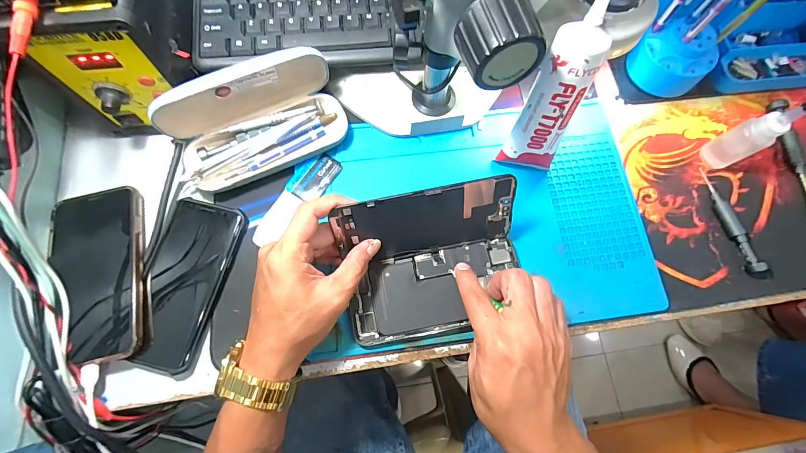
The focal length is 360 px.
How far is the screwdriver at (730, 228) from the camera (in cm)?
35.8
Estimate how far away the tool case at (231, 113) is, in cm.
34.2
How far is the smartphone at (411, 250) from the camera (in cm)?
31.1
